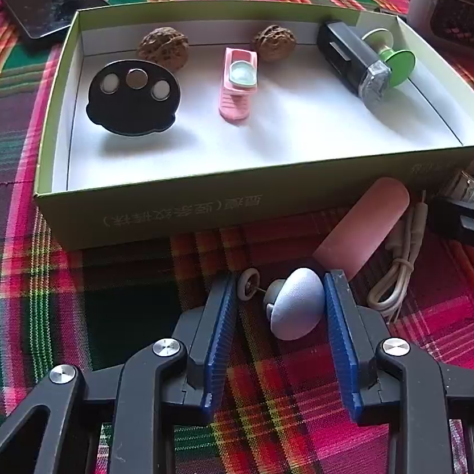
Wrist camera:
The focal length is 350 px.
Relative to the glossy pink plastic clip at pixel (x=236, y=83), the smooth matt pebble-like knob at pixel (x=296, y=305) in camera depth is closer.
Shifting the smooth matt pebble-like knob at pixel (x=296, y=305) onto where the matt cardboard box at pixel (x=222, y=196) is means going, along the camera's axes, 2.6 cm left, 3.4 cm up and 1.7 cm forward.
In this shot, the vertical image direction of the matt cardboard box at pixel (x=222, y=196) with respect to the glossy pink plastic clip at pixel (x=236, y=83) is down.
